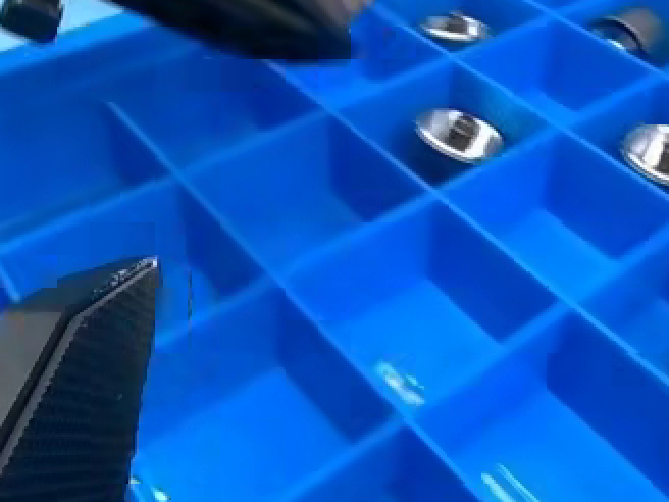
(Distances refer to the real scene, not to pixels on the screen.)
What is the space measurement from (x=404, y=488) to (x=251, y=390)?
52mm

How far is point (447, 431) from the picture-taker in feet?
0.679

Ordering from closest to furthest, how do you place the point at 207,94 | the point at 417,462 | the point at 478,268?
the point at 417,462, the point at 478,268, the point at 207,94

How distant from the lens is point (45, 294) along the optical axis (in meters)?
0.086

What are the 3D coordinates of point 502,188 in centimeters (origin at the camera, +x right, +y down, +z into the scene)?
(5.4, -2.0, 26.0)

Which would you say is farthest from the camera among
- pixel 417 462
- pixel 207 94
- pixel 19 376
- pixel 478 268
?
pixel 207 94

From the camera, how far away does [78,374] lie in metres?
0.078

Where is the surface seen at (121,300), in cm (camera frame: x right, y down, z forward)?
(-2.4, 0.5, 9.0)

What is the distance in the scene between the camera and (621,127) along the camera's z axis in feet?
0.920

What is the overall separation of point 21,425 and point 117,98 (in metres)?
0.212

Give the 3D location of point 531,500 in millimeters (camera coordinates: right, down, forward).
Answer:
(50, 63, 210)

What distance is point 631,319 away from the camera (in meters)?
0.245

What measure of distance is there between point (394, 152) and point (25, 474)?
9.00 inches

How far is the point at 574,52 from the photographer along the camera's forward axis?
30.7cm

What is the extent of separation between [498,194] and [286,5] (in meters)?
0.096

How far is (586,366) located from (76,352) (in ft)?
0.535

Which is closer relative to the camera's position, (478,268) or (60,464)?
(60,464)

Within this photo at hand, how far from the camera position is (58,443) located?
0.073m

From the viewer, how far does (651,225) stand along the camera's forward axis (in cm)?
24.7

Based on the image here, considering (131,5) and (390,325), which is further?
(390,325)

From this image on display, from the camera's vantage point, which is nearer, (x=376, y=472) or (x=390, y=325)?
(x=376, y=472)

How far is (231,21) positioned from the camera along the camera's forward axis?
20.4 centimetres
